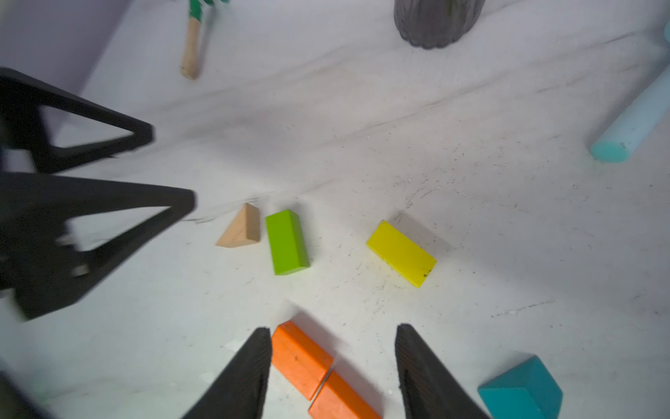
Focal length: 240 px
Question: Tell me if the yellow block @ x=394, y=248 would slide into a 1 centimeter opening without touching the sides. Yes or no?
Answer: no

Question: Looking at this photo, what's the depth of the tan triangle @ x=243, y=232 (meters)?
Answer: It's roughly 0.263 meters from the lens.

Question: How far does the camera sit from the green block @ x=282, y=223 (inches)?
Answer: Close to 10.0 inches.

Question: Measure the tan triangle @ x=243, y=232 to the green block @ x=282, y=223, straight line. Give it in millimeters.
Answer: Estimated: 48 millimeters.

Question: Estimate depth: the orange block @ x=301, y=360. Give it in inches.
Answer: Roughly 8.5 inches.

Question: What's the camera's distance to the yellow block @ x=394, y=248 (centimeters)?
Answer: Looks like 22.3 centimeters.

